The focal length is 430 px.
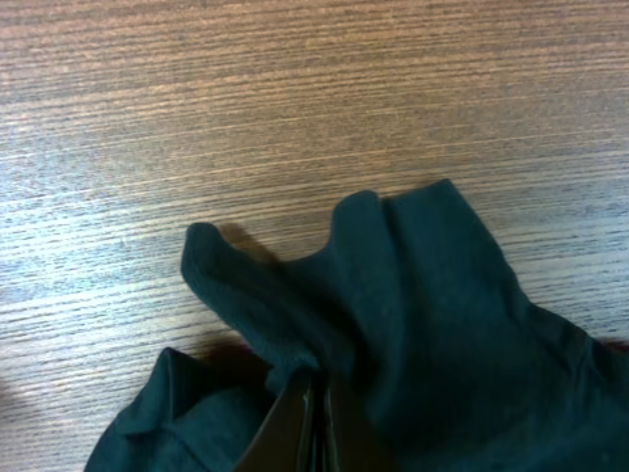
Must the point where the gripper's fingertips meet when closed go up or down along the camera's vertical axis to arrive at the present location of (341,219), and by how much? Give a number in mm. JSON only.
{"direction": "up", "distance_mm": 40}

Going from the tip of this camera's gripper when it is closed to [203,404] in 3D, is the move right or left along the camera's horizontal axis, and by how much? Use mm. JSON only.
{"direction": "left", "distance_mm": 37}

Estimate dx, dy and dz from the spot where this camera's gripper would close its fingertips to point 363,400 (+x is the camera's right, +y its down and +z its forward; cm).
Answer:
(1.6, 2.3, 5.1)

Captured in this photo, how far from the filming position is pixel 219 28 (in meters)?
0.149

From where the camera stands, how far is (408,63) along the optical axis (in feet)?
0.499

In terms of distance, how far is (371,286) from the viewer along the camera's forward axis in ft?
0.479

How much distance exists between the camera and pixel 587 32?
0.509 ft

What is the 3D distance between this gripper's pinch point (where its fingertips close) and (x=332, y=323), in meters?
0.052

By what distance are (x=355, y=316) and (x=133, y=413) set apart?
0.266ft

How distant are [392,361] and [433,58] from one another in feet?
0.356

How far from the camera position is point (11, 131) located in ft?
0.476

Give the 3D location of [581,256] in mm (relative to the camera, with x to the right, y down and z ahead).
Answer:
(98, 7, 153)

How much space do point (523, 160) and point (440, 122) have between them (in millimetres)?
34

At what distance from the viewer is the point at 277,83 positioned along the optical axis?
150mm

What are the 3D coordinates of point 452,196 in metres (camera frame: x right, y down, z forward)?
(0.049, -0.014, 0.150)

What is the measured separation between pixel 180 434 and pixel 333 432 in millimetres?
95

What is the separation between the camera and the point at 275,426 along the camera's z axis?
67 mm

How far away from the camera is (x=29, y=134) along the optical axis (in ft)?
0.477

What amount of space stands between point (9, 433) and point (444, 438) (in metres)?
0.148

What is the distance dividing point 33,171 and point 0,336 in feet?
0.186

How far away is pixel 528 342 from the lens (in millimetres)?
149

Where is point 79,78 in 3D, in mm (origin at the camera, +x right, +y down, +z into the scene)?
(-81, -54, 146)
